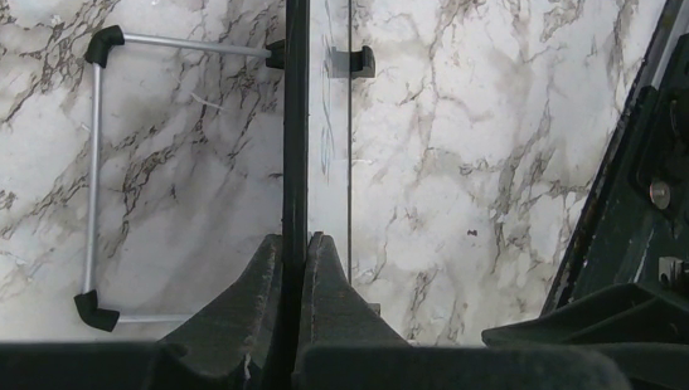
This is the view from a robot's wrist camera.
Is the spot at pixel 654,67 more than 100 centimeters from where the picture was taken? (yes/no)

no

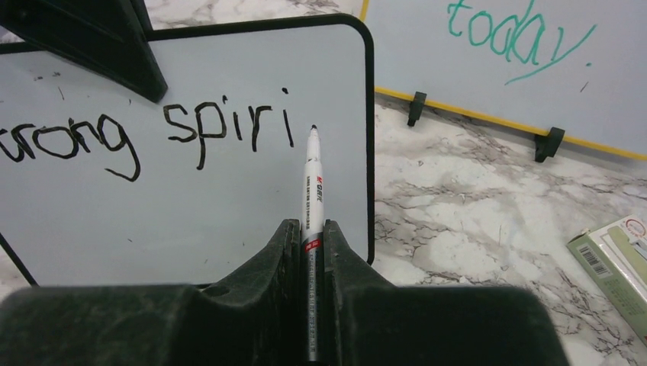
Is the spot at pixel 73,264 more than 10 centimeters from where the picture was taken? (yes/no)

yes

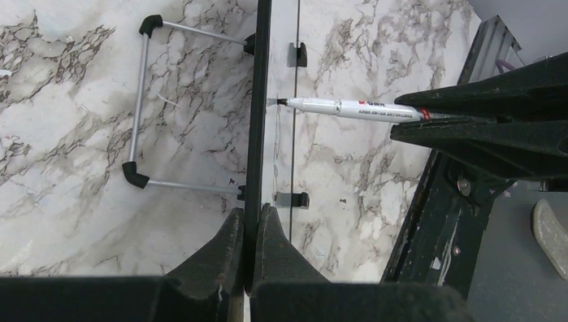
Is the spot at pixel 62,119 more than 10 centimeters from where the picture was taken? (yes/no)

yes

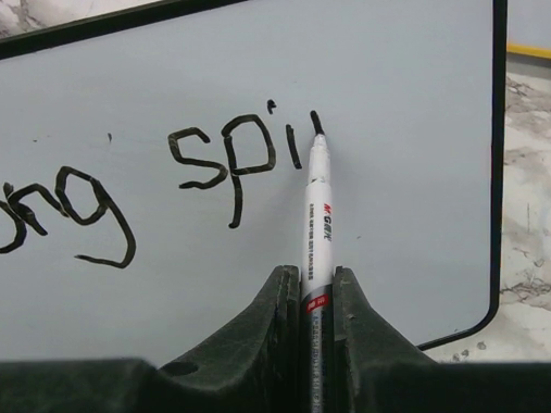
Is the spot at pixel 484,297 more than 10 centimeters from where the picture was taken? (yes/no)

yes

